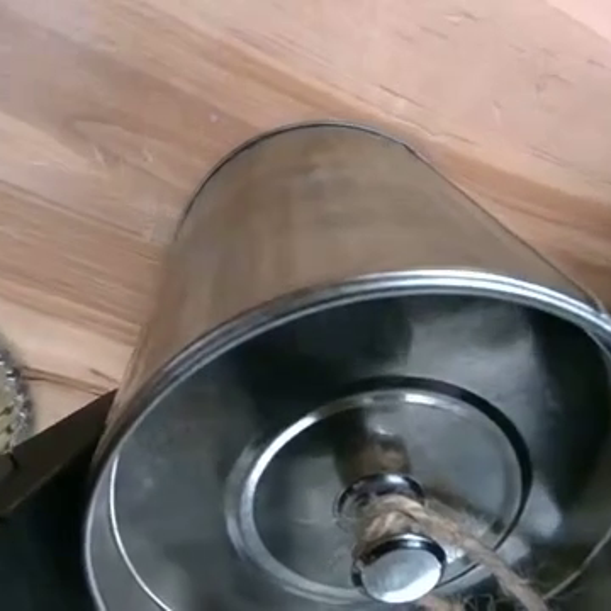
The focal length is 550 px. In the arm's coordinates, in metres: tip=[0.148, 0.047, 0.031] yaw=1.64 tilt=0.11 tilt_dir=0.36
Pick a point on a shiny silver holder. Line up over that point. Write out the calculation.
Shiny silver holder: at (384, 443)
Going straight down, the gripper lands at: (362, 401)
Error right in the picture ≈ 0.000 m
Error up in the picture ≈ 0.009 m, ignoring height (the point only appears below the landing spot because of the viewpoint)
Picture right, in the arm's axes = (cos(yaw), sin(yaw)) = (cos(1.64), sin(1.64)) = (-0.069, 0.998)
Picture up, in the arm's axes = (-sin(yaw), cos(yaw)) = (-0.998, -0.069)
Move = error right × picture right + error up × picture up = 0.000 × (-0.069, 0.998) + 0.009 × (-0.998, -0.069) = (-0.009, -0.001) m
Goal = tip + move = (0.148, 0.047) + (-0.009, -0.001) = (0.139, 0.046) m
Distance to move = √((-0.009)² + (-0.001)²) = 0.009 m
Lined up already (within 0.02 m)? 0.009 < 0.02, so yes
